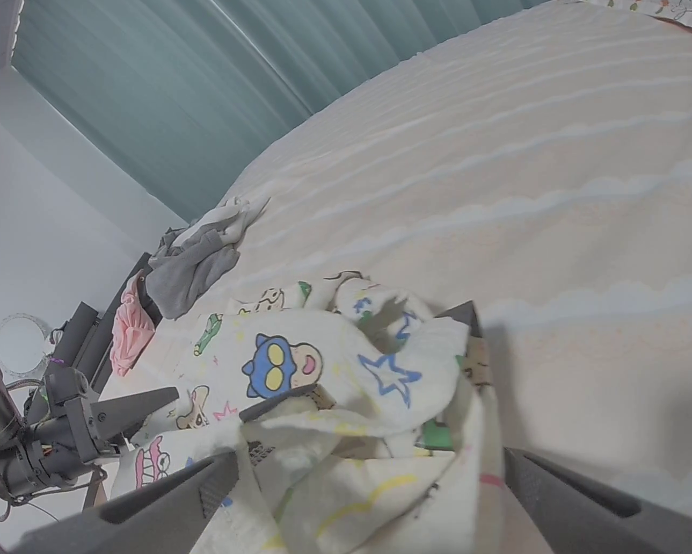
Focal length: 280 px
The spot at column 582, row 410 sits 7.4 centimetres from the camera.
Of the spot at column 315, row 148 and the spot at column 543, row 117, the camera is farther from the spot at column 315, row 148.
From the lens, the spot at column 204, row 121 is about 155.3 centimetres away.
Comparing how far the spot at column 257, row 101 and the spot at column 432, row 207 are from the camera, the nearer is the spot at column 432, row 207.
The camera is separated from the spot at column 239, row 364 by 17.2 centimetres.
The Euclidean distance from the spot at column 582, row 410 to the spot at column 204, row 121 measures 204.7 centimetres.
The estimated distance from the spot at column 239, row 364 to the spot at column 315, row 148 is 57.6 centimetres.
